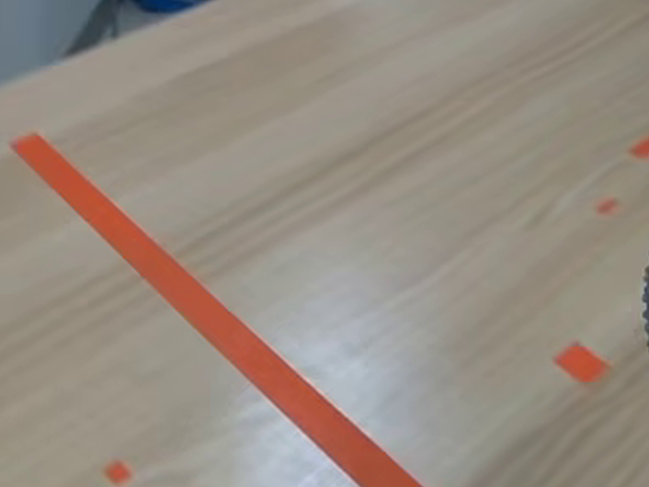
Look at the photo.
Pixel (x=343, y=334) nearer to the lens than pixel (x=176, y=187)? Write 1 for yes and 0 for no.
1
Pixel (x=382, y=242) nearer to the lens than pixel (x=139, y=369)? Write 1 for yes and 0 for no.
0
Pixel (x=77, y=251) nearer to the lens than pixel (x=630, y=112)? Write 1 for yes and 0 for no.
1
